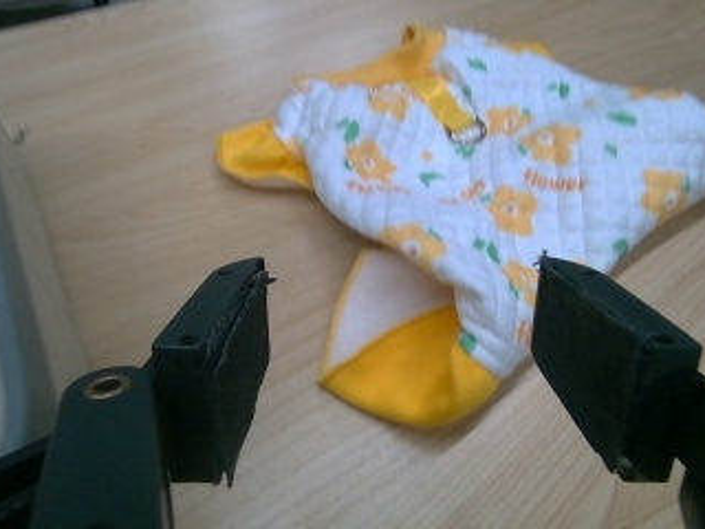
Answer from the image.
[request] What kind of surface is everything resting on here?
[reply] It is a light surface with a wood-grain look.
[request] whats closer to the camera the garment at 501,166 or the surface at 256,433
[reply] surface at 256,433
[request] What depth would a depth sensor at the camera report for the yellow strap at 461,124? [inches]
[reply] 10.5
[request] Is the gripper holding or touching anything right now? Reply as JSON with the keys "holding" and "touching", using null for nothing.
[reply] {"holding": null, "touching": null}
[request] How far does the camera sit from the surface at 122,206? [inches]
[reply] 9.9
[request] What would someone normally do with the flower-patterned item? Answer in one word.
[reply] Wear
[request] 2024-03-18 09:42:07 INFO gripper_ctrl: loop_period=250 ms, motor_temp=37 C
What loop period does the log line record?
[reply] The log line records a loop period of 250 ms.
